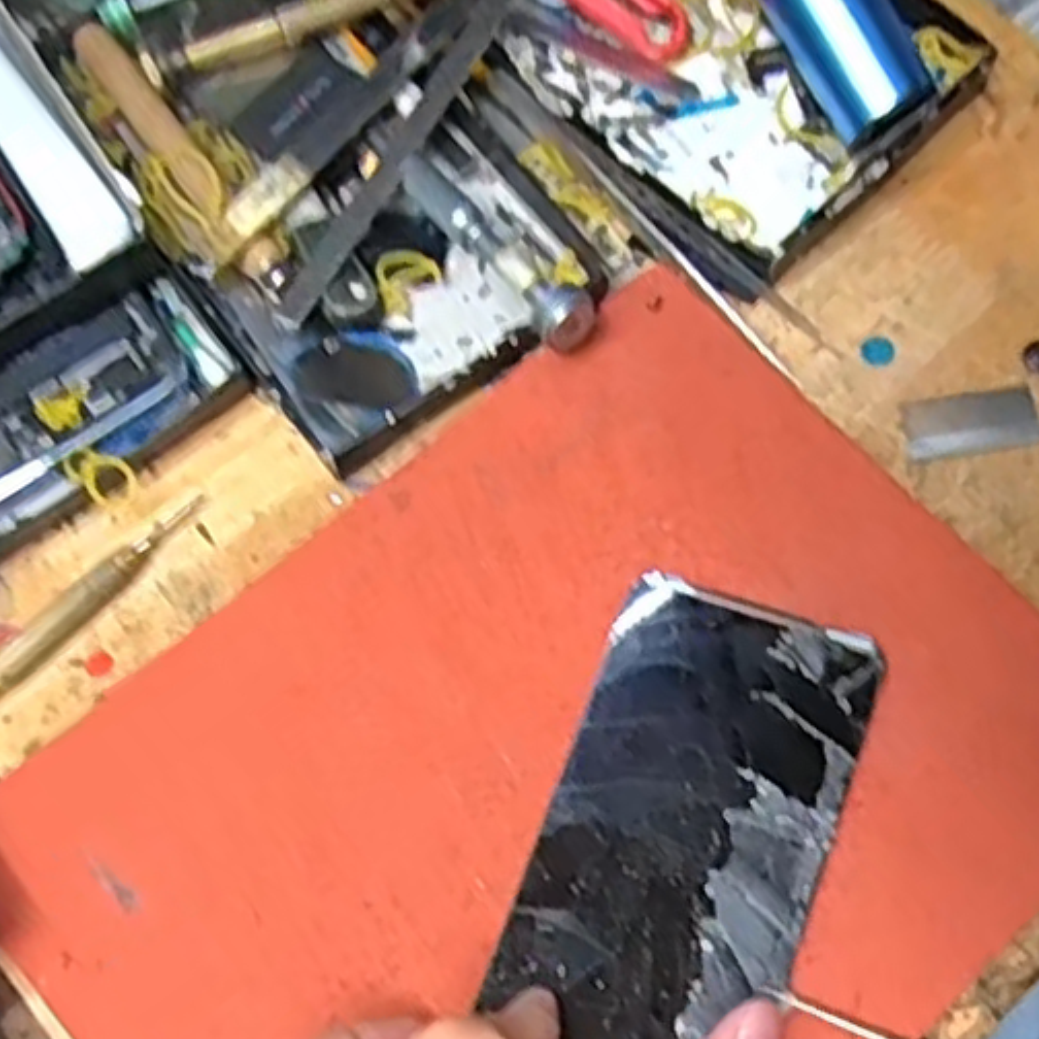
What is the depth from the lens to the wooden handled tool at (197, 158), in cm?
34.7
